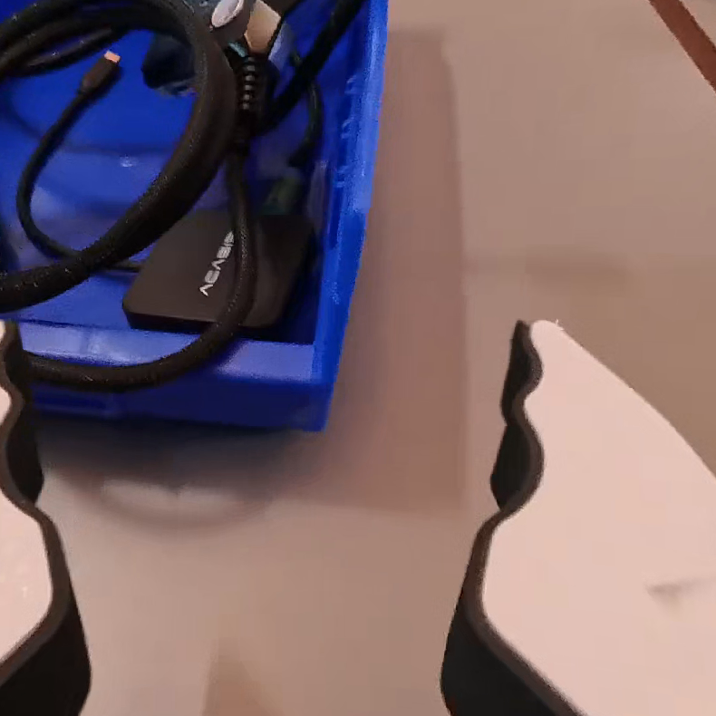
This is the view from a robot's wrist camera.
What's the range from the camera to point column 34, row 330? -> about 20.0 centimeters
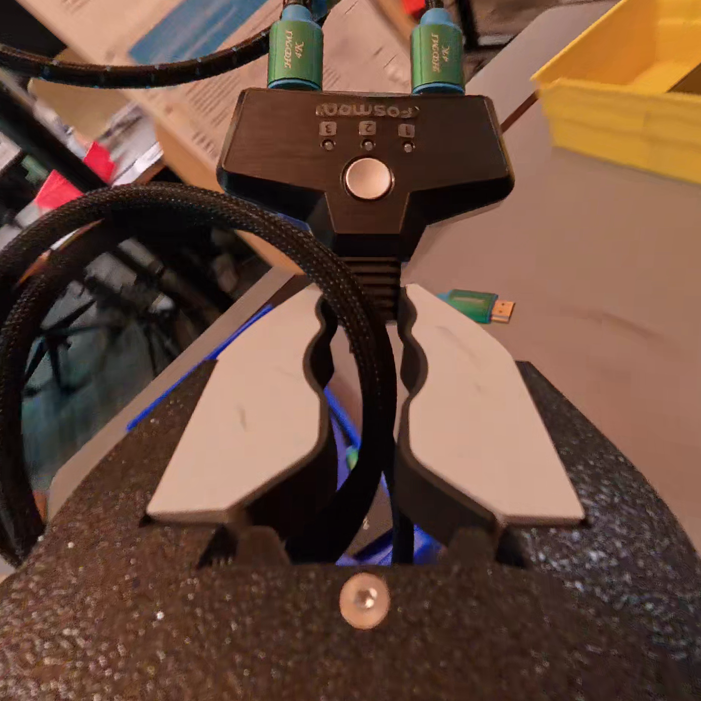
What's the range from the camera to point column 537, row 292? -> about 42.7 centimeters
